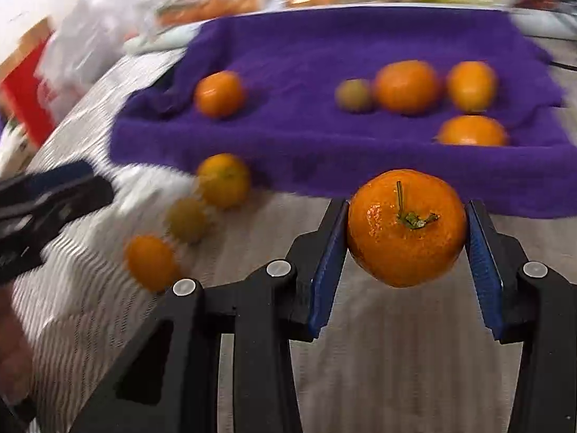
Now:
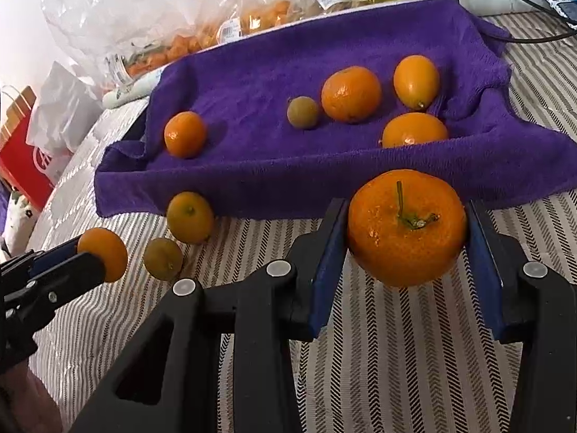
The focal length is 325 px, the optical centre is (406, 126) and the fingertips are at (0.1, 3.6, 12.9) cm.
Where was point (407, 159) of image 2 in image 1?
[463, 159]
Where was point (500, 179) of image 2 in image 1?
[547, 191]
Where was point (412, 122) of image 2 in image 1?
[475, 125]
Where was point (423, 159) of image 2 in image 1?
[478, 161]
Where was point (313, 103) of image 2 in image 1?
[365, 88]
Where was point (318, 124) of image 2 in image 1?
[369, 110]
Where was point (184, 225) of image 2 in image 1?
[219, 188]
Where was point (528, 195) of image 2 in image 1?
[566, 211]
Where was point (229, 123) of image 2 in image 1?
[270, 92]
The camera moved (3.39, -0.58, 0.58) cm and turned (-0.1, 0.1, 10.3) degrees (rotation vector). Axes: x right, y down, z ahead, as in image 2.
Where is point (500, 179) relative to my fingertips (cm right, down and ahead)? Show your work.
Same point in image 1: (547, 191)
Lens distortion: too large to triangulate
Depth by eye ≈ 15.3 cm
Right of the camera ≈ 4.6 cm
Down from the camera ≈ 2.6 cm
Offset = (right, down, depth) − fingertips = (4.6, 2.6, 15.3) − (0.1, 3.6, 12.9) = (4.5, -1.0, 2.4) cm
Between the fingers? no
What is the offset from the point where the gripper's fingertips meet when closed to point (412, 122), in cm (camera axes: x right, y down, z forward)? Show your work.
Same point in image 1: (475, 125)
Lens distortion: small
Corrected for the turn = (475, 125) rotated by (0.1, -0.1, -10.3) degrees = (473, 112)
Disparity in x = 473 − 412 = 61 px
Pixels from centre = 473 − 406 = 67 px
Depth = (focal length × move right − pixels from centre × move ahead) / disparity = (325 × 3.39 − 67 × 0.58) / 61 = (1101.75 − 38.86) / 61 = 1062.89 / 61 = 17.4 cm
Right of the camera = (x − centre x) × depth / focal length = (412 − 406) × 17.4 / 325 = 0.3 cm
Down from the camera = (y − centre y) × depth / focal length = (122 − 126) × 17.4 / 325 = -0.2 cm
Offset = (right, down, depth) − fingertips = (0.3, -0.2, 17.4) − (0.1, 3.6, 12.9) = (0.2, -3.8, 4.5) cm
Between the fingers? no
